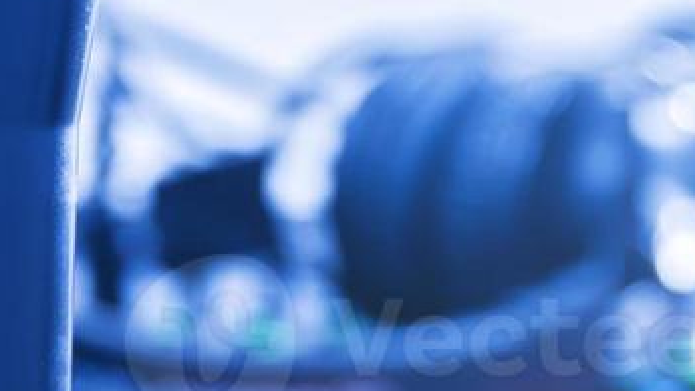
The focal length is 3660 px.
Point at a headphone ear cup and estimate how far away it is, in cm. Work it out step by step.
Position in the image: (479, 183)
Opposite edges: (336, 231), (630, 135)
Span in pixels = sqrt((630 - 336)^2 + (231 - 135)^2) = 309 px
Physical span ≈ 6.1 cm
Depth = focal length * physical span / span in pixels = 3660 * 6.1 / 309 = 72.3 cm
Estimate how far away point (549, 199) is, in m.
0.720
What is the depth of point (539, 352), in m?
0.713
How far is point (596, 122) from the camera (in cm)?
72.3
